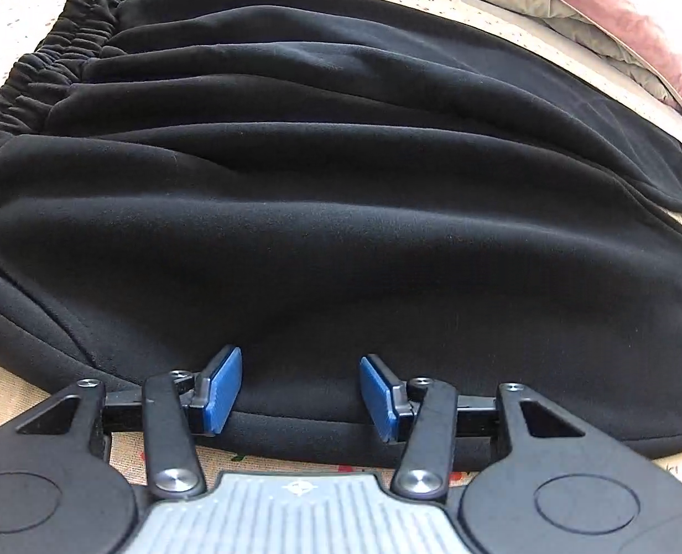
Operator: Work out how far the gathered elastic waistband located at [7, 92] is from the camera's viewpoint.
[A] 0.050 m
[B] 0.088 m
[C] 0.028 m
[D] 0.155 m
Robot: D
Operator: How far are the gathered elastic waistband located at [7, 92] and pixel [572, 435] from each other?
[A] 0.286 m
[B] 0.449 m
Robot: A
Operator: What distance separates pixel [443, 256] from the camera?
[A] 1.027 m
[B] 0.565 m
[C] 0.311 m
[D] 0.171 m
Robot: D
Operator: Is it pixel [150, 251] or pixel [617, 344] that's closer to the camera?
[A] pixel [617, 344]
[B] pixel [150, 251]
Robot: B
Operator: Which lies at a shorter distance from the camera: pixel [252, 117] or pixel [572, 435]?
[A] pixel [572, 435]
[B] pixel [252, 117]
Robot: A
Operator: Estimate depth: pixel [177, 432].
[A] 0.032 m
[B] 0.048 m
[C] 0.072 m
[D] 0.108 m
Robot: C
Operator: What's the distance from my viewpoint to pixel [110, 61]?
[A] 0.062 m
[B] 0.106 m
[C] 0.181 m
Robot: C
